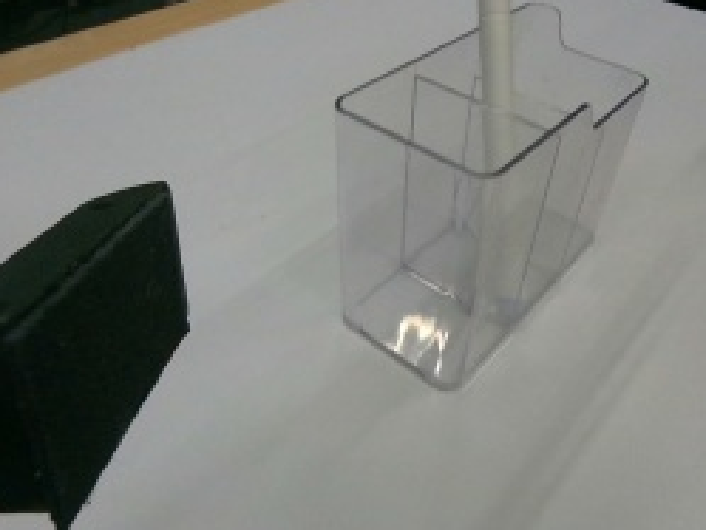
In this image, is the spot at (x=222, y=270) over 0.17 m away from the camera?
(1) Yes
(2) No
(1)
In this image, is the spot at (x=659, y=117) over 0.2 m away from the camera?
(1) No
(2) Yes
(2)
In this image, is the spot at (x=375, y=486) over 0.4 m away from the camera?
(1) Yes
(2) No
(2)
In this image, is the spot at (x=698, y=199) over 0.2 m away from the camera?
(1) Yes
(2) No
(1)
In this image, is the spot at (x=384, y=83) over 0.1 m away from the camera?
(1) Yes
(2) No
(1)
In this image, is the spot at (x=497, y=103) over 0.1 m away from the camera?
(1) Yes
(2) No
(1)
